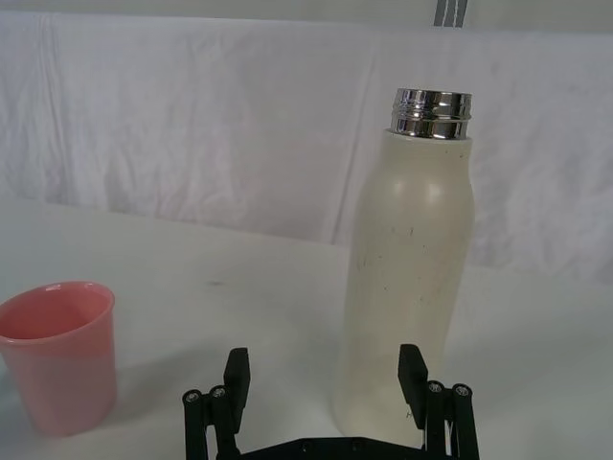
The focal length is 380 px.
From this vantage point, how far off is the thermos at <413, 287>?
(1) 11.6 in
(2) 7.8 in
2
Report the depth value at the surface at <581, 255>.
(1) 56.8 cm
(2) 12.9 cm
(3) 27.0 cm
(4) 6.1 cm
1
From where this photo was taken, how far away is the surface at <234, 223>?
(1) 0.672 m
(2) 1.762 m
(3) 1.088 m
1
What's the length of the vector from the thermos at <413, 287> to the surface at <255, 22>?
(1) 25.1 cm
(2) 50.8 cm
2
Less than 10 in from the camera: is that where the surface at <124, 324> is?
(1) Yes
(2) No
2
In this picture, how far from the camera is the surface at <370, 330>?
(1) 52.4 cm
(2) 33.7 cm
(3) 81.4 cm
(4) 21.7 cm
4
